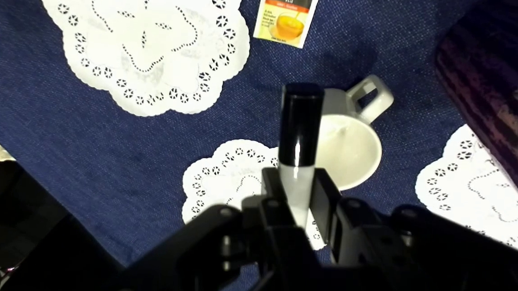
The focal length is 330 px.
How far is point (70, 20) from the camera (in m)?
0.390
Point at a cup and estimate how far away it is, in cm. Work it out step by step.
Location: (372, 145)
Edges: (343, 190), (362, 80)
Size in the image = √((362 − 343)² + (190 − 80)²) = 112 px
Actual size ≈ 12.0 cm
Distance = focal length × actual size / size in the image = 330 × 12.0 / 112 = 35.4 cm
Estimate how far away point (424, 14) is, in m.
0.326
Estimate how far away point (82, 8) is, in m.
0.379
